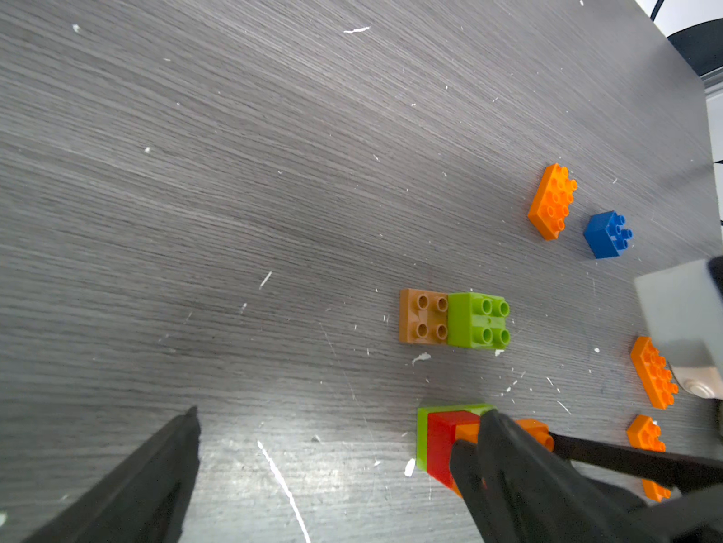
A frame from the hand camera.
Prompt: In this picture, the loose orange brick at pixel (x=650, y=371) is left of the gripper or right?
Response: Right

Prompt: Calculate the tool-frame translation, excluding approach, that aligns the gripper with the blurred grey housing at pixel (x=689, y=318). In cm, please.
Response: Right: 11.5 cm, up: 2.9 cm

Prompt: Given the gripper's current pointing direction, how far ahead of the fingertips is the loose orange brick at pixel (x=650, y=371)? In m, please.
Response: About 0.168 m

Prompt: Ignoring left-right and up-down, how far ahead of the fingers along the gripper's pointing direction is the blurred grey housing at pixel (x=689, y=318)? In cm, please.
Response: About 1.7 cm

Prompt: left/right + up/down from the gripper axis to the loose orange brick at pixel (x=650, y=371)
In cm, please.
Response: Right: 32.8 cm, down: 14.8 cm

